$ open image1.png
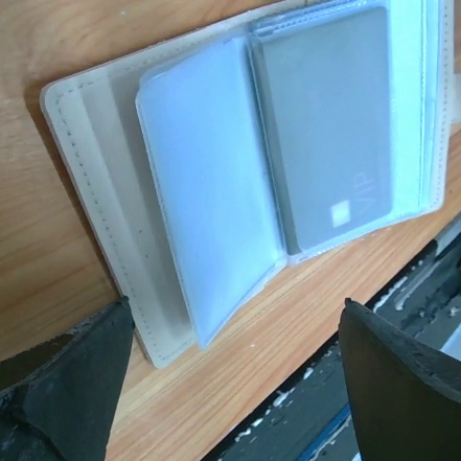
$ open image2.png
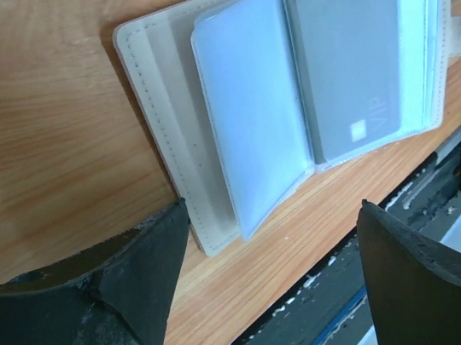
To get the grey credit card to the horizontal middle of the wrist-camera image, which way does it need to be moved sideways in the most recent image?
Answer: left
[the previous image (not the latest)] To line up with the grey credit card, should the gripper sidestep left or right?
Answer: right
